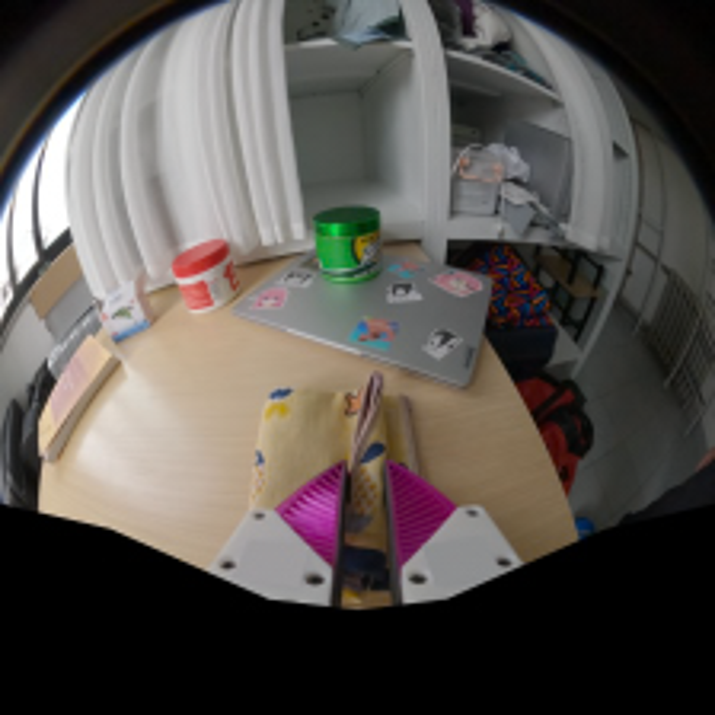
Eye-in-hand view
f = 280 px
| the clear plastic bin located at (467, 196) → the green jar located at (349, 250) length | 33cm |
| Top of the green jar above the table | 10cm |
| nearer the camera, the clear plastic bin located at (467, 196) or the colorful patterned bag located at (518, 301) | the clear plastic bin |
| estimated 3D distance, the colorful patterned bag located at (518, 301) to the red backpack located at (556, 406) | 47cm |
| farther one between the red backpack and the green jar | the red backpack |
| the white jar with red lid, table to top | 9cm |
